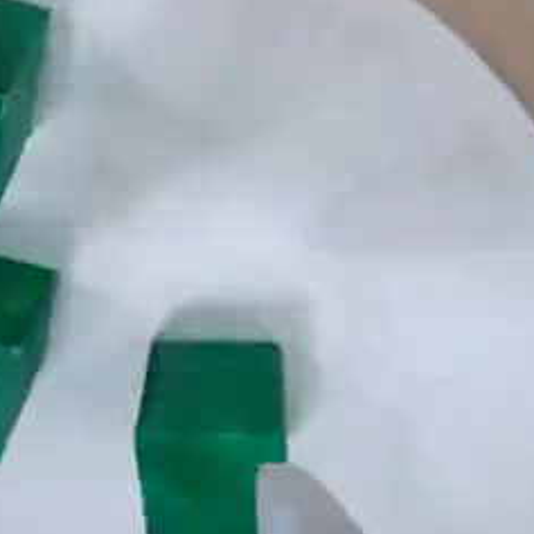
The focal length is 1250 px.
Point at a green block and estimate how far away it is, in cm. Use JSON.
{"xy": [208, 438], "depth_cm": 13.4}
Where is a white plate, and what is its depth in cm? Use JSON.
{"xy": [399, 201], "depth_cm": 13.6}
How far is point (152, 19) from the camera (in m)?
0.13
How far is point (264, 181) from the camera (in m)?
0.14
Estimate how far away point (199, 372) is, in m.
0.14
